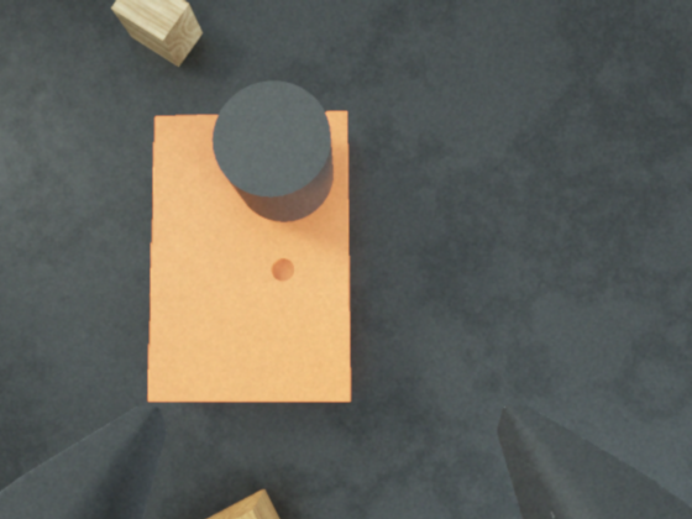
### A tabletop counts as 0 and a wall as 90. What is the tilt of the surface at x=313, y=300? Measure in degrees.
0

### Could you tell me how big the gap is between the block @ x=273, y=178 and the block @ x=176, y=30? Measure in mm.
39

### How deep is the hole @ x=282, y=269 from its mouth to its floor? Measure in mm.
3

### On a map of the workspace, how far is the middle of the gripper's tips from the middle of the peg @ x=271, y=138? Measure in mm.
94

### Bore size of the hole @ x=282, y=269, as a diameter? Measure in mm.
10

